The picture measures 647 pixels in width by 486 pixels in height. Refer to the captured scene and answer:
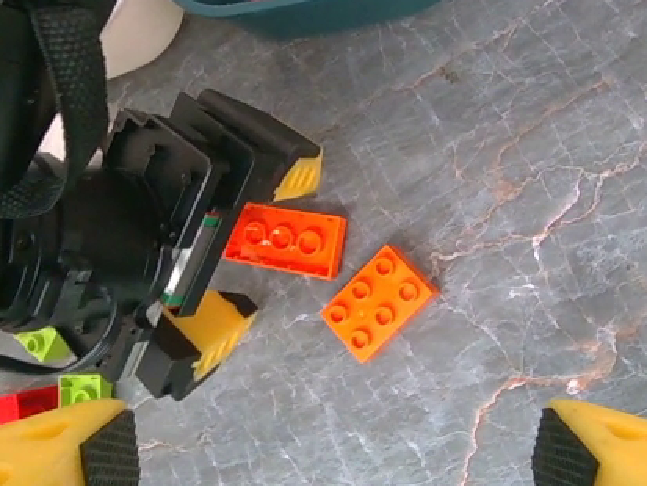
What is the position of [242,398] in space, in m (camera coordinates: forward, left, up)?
(0.337, 0.044, -0.083)

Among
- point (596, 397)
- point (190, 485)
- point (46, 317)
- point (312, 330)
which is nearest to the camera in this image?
point (46, 317)

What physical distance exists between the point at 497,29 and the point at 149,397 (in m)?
0.277

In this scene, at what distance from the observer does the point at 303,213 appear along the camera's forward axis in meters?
0.315

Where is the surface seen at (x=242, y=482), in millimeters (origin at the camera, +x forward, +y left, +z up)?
(333, 43, -126)

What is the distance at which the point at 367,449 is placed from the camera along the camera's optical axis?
0.307 meters

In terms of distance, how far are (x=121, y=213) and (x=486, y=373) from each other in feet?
0.585

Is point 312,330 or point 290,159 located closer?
point 290,159

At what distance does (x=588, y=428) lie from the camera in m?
0.080

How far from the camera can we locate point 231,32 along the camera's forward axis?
1.166ft

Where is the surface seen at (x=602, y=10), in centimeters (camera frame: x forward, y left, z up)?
(27.5, -13.0, 10.8)

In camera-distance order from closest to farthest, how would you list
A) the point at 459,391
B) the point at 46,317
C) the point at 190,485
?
the point at 46,317 < the point at 459,391 < the point at 190,485

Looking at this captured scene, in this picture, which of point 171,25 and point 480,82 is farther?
point 171,25

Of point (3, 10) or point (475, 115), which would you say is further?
point (475, 115)

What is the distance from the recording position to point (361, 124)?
0.319 m

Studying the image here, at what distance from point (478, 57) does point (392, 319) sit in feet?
0.443

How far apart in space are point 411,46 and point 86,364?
21.4 cm

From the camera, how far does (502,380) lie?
28.4cm

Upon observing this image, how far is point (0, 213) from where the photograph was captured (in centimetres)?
16.7

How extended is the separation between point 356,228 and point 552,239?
9.6 cm

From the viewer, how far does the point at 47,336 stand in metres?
0.369

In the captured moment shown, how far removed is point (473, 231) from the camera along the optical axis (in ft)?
0.961

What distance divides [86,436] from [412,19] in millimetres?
282
